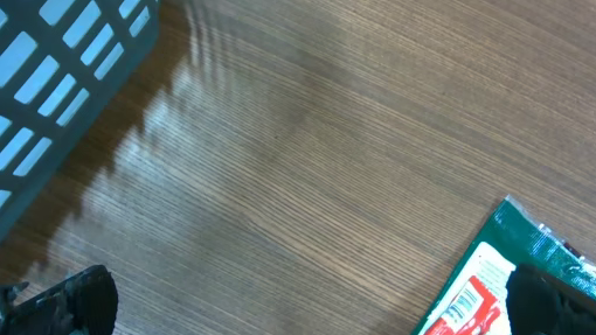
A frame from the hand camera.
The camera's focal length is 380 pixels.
Question: You're trying to reach the green packet. Move left or right?
Answer: right

Question: Determine if the end effector, advanced 300mm along its pointing direction, would still be short of the green packet.
Answer: No

